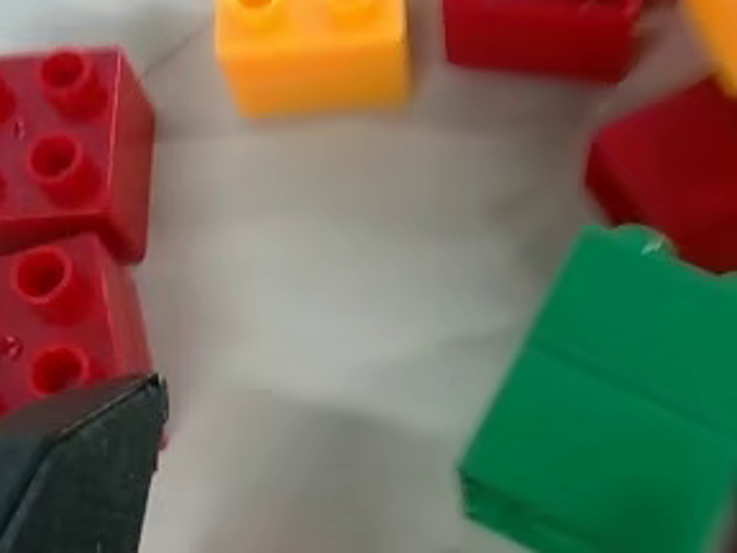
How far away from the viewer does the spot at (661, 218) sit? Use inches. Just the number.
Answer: 5.7
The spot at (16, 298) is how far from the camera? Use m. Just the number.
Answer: 0.149
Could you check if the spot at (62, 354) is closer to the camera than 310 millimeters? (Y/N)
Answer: Y
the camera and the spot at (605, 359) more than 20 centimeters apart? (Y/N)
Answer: N
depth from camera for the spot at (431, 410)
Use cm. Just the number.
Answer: 15.4
